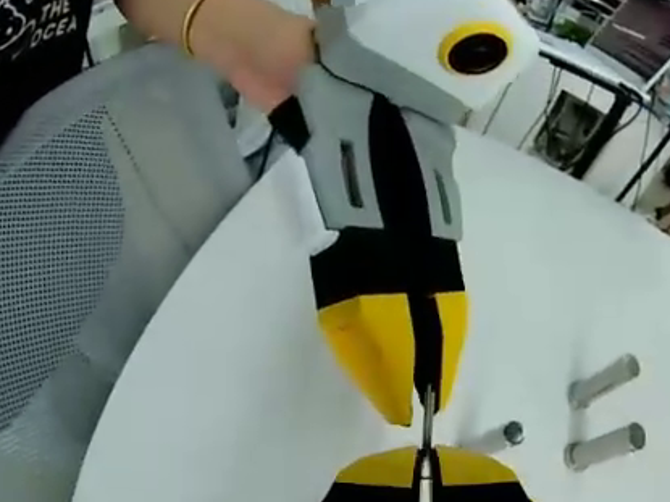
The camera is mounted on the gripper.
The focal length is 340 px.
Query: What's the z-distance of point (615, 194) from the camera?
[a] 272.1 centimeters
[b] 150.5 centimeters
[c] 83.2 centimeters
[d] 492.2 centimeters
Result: b
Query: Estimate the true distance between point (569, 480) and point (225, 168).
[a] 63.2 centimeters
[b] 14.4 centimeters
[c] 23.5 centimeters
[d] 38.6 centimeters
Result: d
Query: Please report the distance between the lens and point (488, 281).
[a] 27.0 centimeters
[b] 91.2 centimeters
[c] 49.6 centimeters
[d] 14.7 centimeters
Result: a
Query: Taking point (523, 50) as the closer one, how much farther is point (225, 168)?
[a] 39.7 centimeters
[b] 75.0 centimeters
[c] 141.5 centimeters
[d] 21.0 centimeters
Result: d
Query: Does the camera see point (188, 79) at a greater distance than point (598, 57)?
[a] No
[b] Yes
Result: a
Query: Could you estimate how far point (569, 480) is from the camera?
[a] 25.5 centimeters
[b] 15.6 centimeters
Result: b
